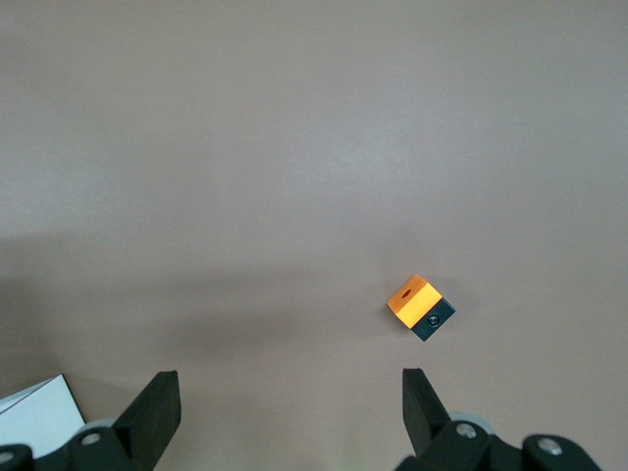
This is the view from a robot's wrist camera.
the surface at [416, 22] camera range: 0.622 m
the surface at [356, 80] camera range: 0.629 m
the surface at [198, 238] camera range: 0.651 m
